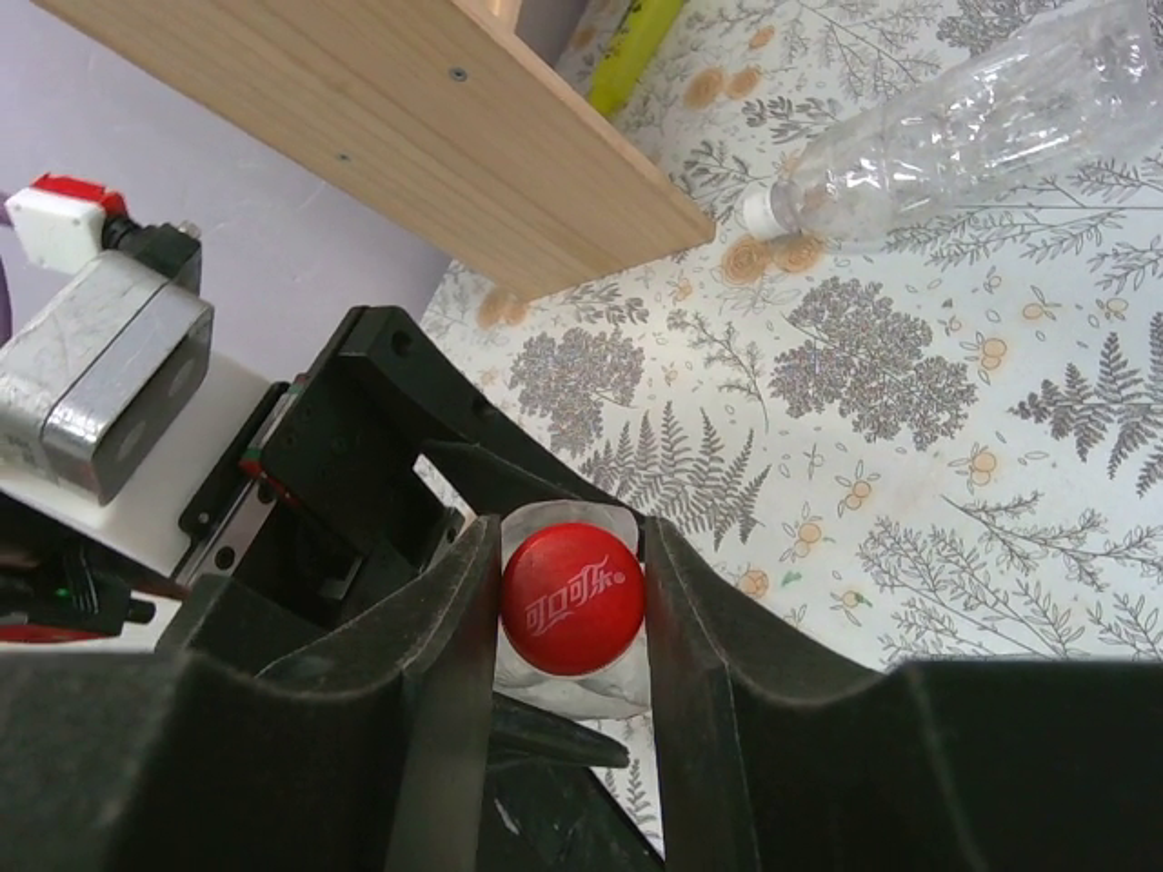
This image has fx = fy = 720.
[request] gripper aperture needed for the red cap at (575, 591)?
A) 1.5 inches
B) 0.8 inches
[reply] B) 0.8 inches
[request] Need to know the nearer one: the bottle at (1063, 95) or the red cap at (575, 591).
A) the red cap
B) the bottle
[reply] A) the red cap
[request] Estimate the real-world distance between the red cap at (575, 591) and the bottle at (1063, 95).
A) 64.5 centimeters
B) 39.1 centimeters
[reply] B) 39.1 centimeters
